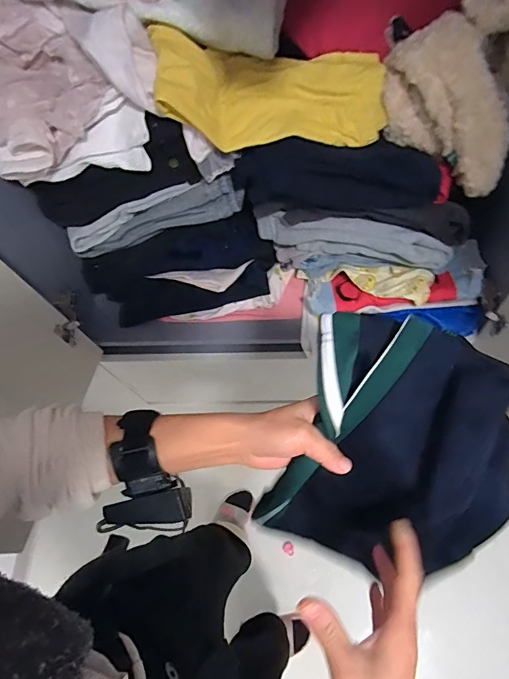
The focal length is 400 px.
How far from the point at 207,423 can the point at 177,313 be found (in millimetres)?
515

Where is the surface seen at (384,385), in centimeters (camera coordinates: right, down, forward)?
(10.3, 3.8, 29.9)

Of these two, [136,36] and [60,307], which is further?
[60,307]

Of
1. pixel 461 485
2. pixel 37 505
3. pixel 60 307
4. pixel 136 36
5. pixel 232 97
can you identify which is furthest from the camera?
pixel 60 307

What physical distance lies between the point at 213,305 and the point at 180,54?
379 mm

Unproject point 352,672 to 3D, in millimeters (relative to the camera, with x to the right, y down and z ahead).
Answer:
(65, 224, 233)

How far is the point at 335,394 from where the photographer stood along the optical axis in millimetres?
312

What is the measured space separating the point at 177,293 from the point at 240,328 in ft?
0.453

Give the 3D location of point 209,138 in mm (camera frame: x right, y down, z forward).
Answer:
(-58, -279, 626)

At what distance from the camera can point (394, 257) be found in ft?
2.225

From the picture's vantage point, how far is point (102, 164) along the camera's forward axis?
0.672 metres

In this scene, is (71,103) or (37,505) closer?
(37,505)

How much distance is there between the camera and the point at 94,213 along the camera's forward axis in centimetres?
74.4

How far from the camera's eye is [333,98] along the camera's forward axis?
2.043ft

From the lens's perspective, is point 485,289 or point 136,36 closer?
point 136,36

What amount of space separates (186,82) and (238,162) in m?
0.117

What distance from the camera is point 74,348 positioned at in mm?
809

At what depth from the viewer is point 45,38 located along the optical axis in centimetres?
62.9

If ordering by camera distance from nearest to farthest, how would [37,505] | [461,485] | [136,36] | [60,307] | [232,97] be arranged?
[461,485] < [37,505] < [136,36] < [232,97] < [60,307]

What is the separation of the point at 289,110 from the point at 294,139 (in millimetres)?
46

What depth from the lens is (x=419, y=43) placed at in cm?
58.0

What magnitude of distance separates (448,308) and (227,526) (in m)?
0.790

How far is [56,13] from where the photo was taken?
62.6cm
